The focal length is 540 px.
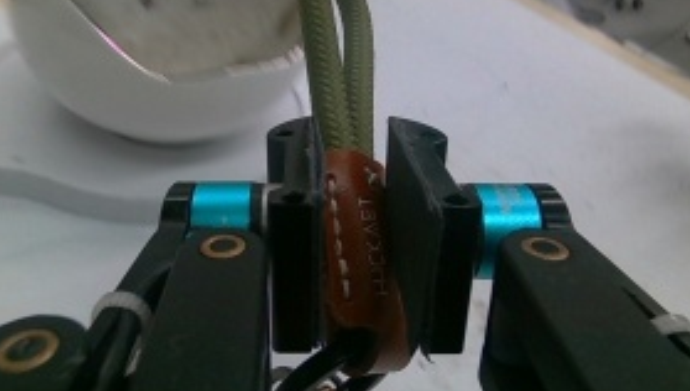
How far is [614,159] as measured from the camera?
394 millimetres

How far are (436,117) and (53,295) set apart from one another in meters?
0.261

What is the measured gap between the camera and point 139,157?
9.50 inches

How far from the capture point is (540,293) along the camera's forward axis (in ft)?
0.222

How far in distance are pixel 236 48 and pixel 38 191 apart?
116 mm

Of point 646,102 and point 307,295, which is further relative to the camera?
point 646,102

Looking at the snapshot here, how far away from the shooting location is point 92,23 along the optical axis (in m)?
0.182

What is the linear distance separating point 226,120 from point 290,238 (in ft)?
0.520

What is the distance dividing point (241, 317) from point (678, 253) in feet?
1.115

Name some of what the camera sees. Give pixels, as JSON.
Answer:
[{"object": "keychain strap", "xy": [342, 60]}]

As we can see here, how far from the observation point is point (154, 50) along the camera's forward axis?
0.235m

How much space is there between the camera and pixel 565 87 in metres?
0.467

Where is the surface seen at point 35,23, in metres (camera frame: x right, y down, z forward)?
(-0.116, -0.064, 0.189)

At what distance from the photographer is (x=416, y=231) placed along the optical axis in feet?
0.281

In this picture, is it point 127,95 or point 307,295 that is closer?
point 307,295

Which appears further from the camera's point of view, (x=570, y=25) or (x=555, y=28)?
(x=570, y=25)

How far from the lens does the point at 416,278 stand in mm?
86

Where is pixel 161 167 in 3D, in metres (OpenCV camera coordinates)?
(-0.084, -0.013, 0.240)
